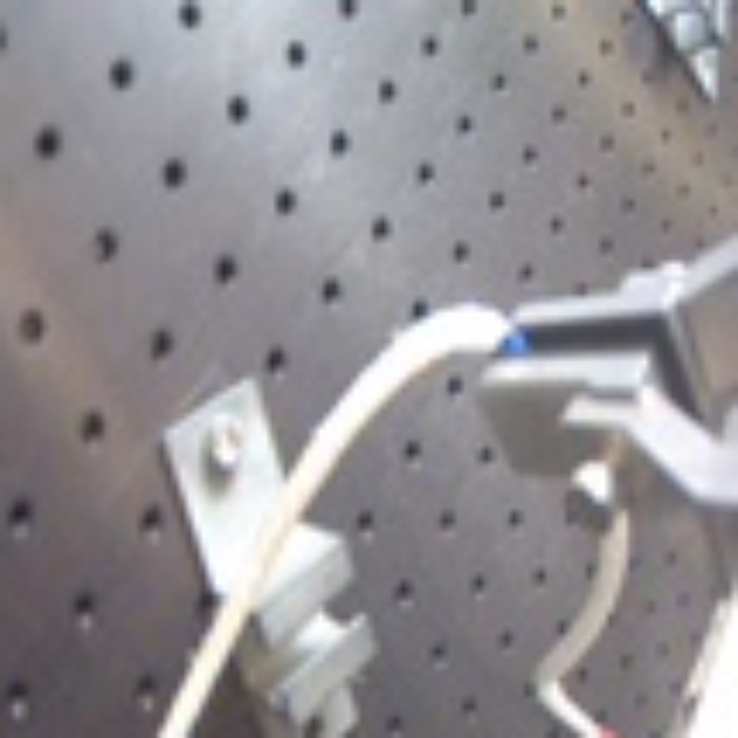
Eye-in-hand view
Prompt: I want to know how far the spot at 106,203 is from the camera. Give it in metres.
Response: It's about 0.173 m away.

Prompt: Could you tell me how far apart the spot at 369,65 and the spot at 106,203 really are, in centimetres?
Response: Close to 9.2 cm.

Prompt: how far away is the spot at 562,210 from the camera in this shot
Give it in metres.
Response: 0.280 m or so.

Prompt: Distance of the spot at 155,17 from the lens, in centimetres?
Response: I'd estimate 18.0 cm.

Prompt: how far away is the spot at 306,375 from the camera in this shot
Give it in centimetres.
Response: Roughly 20.9 cm.

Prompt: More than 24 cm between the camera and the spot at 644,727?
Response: Yes.

